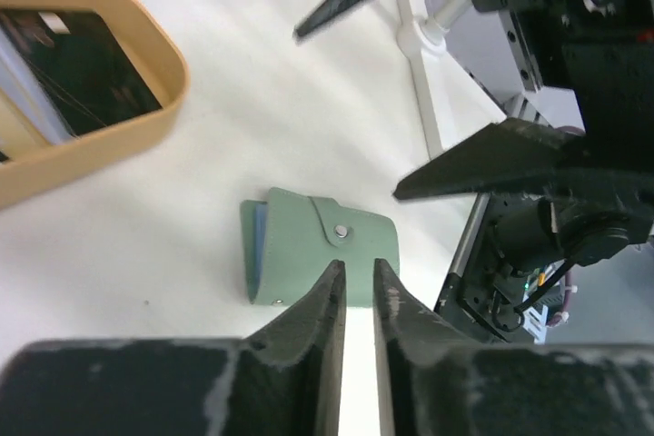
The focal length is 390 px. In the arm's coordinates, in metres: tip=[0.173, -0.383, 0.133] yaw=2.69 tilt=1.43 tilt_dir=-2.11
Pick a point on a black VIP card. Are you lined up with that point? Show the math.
Black VIP card: at (99, 94)
Where the gripper would land if lowered vertically: (255, 335)
Gap right in the image ≈ -0.116 m
Gap up in the image ≈ 0.113 m
Image right, in the arm's axes = (cos(yaw), sin(yaw)) = (cos(2.69), sin(2.69)) = (-0.900, 0.436)
Image up, in the arm's axes = (-sin(yaw), cos(yaw)) = (-0.436, -0.900)
Move = gap right × image right + gap up × image up = -0.116 × (-0.900, 0.436) + 0.113 × (-0.436, -0.900) = (0.055, -0.152) m
Target = tip + move = (0.173, -0.383) + (0.055, -0.152) = (0.228, -0.535) m
Distance to move = √(0.055² + (-0.152)²) = 0.162 m
Lined up (within 0.02 m)? 0.162 ≥ 0.02, so no
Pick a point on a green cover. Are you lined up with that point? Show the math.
Green cover: at (302, 242)
Where the gripper would land if lowered vertically: (255, 335)
Gap right in the image ≈ 0.017 m
Gap up in the image ≈ 0.057 m
Image right, in the arm's axes = (cos(yaw), sin(yaw)) = (cos(2.69), sin(2.69)) = (-0.900, 0.436)
Image up, in the arm's axes = (-sin(yaw), cos(yaw)) = (-0.436, -0.900)
Move = gap right × image right + gap up × image up = 0.017 × (-0.900, 0.436) + 0.057 × (-0.436, -0.900) = (-0.040, -0.044) m
Target = tip + move = (0.173, -0.383) + (-0.040, -0.044) = (0.133, -0.427) m
Distance to move = √((-0.040)² + (-0.044)²) = 0.059 m
Lined up (within 0.02 m)? 0.059 ≥ 0.02, so no
